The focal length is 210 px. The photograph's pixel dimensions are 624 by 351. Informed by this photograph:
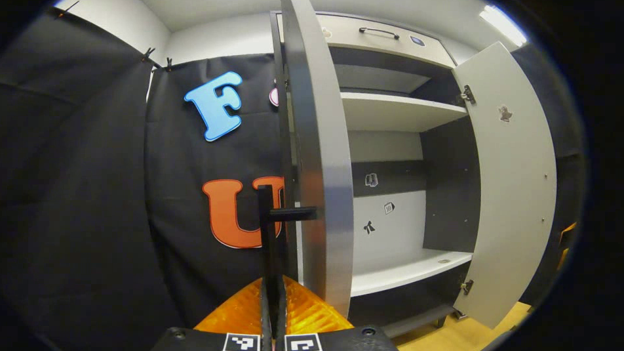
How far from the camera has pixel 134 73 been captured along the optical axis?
0.489 metres

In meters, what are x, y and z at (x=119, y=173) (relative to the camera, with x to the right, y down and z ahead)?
(-0.605, -0.019, 0.461)

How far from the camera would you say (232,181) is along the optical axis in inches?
27.19

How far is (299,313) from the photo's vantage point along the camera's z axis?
8.6cm

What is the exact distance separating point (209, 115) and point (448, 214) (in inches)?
36.32

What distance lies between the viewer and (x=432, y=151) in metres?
0.618

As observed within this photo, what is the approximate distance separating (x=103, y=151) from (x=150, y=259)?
45.9cm

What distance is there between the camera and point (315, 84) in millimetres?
123

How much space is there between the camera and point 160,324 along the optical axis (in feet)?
1.449

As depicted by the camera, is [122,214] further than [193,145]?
No

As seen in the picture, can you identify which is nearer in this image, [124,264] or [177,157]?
[124,264]

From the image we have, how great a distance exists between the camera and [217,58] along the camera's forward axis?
0.737 m

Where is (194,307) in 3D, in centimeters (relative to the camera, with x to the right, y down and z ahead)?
(-46.4, 62.6, 60.6)

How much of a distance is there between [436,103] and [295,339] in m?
0.535

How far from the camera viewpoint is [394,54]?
40.1 centimetres

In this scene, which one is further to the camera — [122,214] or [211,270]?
[211,270]

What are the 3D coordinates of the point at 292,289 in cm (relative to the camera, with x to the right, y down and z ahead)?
(-1.0, 8.0, 11.2)

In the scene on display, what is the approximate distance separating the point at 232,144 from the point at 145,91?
1.500 ft

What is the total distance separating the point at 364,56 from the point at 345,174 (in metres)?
0.457

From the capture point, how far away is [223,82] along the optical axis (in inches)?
28.81

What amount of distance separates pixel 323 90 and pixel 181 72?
3.042 feet
